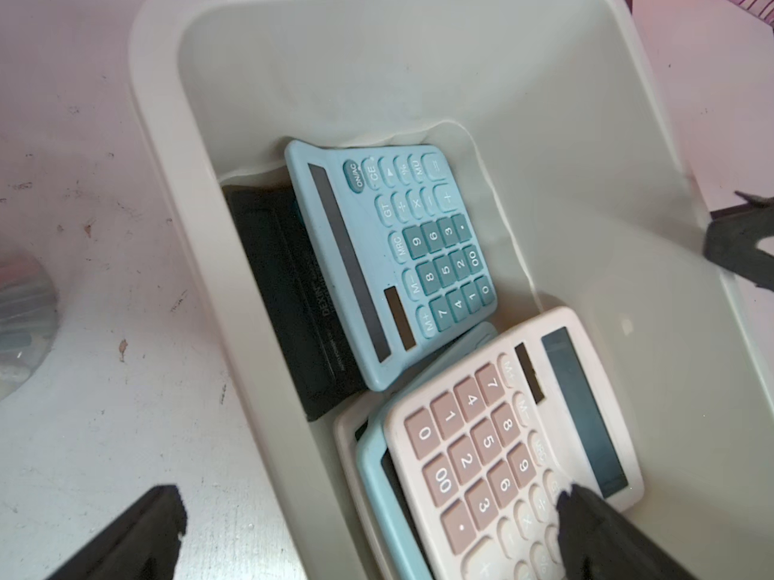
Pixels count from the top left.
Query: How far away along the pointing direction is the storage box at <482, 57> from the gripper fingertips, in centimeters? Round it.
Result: 16 cm
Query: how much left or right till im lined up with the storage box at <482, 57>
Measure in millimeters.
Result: Right 58 mm
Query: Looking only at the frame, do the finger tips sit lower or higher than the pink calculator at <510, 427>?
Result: Lower
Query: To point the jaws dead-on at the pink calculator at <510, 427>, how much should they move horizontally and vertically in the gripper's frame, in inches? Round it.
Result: Right 3 in, then down 3 in
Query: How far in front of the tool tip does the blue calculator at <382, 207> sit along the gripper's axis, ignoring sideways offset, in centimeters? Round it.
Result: 15 cm
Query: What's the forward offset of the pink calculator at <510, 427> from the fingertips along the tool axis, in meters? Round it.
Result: 0.09 m
